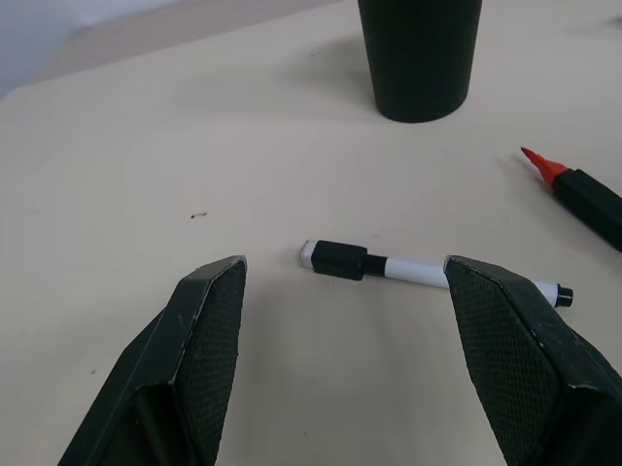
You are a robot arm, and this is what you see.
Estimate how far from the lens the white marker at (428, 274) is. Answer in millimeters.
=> roughly 153 mm
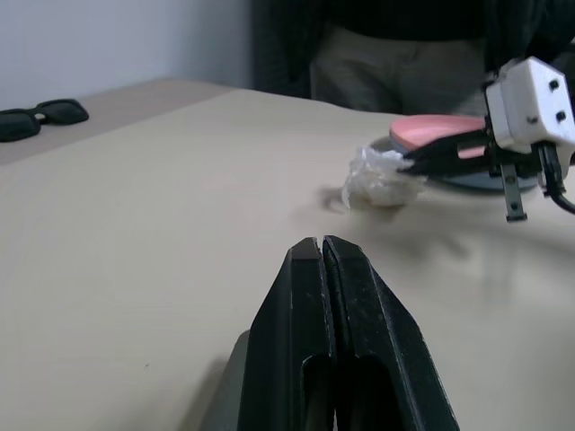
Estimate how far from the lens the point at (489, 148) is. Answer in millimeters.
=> roughly 247 mm
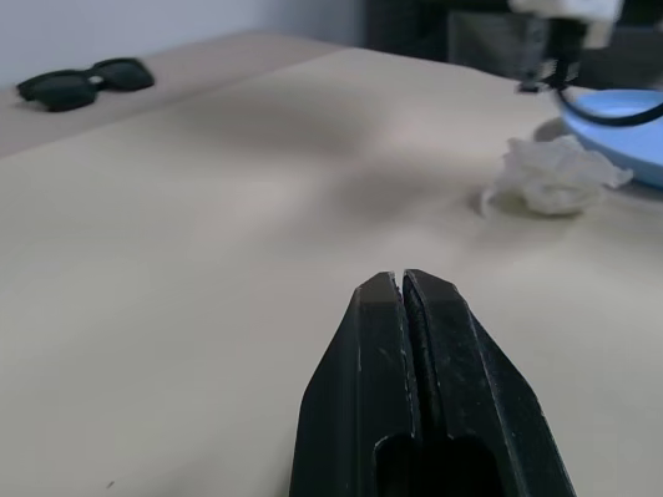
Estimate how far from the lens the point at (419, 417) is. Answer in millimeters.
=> roughly 61 mm
